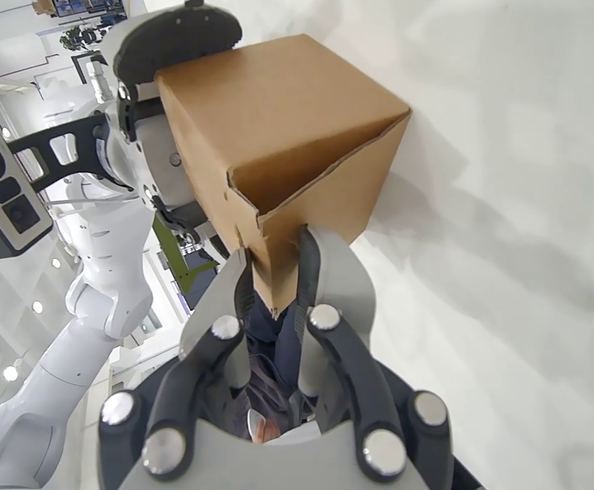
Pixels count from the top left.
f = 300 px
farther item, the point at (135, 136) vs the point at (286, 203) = point at (135, 136)
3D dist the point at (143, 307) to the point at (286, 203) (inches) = 19.7
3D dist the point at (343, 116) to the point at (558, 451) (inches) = 6.4
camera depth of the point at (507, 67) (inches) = 3.0
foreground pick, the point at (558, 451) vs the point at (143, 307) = point at (558, 451)
